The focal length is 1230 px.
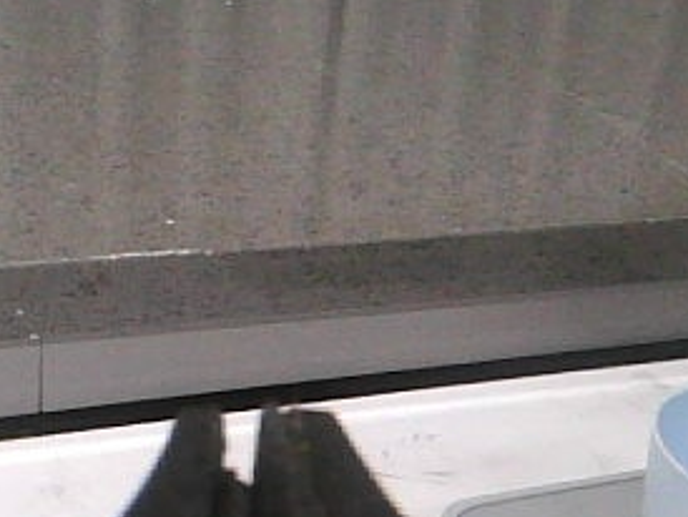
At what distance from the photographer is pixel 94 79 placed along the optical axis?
0.76 m

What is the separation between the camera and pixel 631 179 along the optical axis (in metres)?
0.70

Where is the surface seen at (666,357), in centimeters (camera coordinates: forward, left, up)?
(72.2, -18.4, -5.6)

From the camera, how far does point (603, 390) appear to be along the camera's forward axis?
0.68 meters

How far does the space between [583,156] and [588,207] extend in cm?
7.4

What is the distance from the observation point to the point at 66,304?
1.825 ft

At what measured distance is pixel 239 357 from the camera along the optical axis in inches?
24.26

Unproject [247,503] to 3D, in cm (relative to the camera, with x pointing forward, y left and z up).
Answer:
(11.3, 0.9, -2.2)

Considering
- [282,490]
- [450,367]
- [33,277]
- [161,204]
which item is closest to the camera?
[282,490]

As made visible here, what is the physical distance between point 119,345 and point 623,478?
237 mm

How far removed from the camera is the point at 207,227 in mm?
591

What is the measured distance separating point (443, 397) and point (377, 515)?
1.839 feet

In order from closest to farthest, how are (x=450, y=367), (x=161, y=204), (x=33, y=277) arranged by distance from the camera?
1. (x=33, y=277)
2. (x=161, y=204)
3. (x=450, y=367)

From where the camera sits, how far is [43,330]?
55.9 centimetres

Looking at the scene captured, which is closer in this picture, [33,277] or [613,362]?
[33,277]

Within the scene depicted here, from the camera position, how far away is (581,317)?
2.244 ft

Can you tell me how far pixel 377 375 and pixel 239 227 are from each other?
0.393 feet

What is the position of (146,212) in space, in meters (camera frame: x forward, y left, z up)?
(0.601, 0.097, 0.023)

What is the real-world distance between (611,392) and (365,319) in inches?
5.79

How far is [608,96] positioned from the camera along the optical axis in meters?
0.83

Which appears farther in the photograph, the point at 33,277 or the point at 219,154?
the point at 219,154
